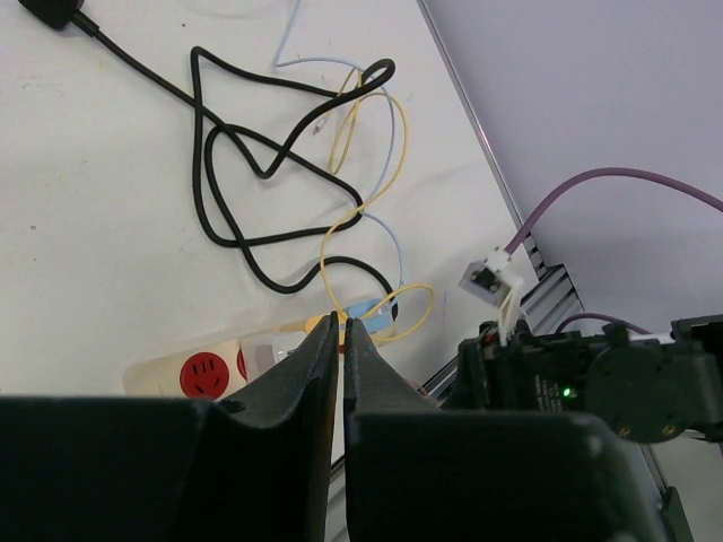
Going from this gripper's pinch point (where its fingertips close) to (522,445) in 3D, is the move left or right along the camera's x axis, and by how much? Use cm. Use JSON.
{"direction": "right", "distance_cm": 1.8}

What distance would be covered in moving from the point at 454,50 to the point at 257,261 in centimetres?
57.9

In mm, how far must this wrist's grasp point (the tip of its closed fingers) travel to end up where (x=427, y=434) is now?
118

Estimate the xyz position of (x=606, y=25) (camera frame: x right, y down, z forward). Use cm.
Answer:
(33.9, -34.3, 60.2)

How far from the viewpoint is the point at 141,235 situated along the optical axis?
35.3 cm

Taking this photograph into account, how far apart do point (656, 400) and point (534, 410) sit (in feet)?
0.30

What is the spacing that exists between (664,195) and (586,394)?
502 millimetres

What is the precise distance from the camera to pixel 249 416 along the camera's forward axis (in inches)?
2.72

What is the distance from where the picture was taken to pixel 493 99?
2.458ft

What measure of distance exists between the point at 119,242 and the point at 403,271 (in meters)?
0.30

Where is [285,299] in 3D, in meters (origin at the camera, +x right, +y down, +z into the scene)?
(-0.071, 0.025, 0.421)

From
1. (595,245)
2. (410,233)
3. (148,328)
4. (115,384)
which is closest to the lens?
(115,384)

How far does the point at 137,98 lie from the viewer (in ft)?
1.24

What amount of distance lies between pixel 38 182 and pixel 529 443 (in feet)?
1.26

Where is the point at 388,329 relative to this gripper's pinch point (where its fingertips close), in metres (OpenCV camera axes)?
(0.035, 0.040, 0.313)

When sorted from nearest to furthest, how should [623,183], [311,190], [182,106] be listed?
[182,106], [311,190], [623,183]

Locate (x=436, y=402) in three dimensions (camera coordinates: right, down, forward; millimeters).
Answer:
(88, 148, 508)

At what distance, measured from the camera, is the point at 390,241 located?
52.7cm

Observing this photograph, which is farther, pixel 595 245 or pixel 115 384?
pixel 595 245

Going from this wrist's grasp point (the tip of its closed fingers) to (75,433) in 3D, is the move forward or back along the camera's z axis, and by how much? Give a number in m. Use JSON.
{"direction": "back", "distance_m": 0.117}

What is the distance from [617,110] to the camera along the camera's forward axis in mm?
630

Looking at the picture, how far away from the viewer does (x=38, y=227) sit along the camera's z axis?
1.021ft

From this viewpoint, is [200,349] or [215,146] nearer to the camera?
[200,349]

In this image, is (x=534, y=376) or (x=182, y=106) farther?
(x=182, y=106)

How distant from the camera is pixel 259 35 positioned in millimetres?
478

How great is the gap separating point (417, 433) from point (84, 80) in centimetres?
42.9

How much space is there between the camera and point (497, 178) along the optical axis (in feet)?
2.40
